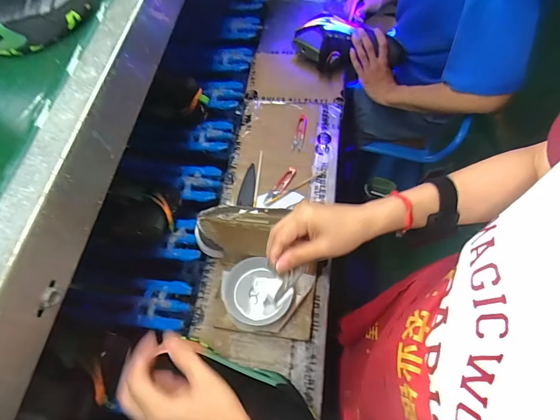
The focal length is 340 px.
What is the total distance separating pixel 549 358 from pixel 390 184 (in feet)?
3.11

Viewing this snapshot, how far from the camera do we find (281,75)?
852 millimetres

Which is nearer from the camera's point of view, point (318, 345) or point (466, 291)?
point (466, 291)

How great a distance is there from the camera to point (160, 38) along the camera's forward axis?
1.545 feet

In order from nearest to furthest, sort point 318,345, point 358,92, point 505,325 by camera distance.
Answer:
point 505,325, point 318,345, point 358,92

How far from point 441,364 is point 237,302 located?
1.239ft

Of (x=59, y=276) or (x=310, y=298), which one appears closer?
(x=59, y=276)

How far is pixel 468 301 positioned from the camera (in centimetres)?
25.8

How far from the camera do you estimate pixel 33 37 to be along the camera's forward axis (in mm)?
375

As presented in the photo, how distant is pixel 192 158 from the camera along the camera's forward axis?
2.793 ft

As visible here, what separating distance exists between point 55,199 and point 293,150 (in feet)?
1.69

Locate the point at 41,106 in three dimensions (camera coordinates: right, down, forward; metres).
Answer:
(-0.244, -0.105, 0.342)

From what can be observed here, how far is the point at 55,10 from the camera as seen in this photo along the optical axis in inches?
15.19

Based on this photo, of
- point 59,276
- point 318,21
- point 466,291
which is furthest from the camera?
point 318,21

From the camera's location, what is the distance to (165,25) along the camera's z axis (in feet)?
1.59

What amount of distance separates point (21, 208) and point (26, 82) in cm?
17.5

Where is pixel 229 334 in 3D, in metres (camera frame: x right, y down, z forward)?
(-0.087, 0.215, 0.584)

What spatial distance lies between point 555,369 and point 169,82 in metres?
0.84

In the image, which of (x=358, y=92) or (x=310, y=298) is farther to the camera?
(x=358, y=92)

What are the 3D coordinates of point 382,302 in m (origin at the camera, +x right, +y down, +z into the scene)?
(0.183, 0.166, 0.611)

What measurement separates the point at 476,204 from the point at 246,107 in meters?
0.58

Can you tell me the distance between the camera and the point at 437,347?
27.6 centimetres

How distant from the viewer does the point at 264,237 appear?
1.682 feet
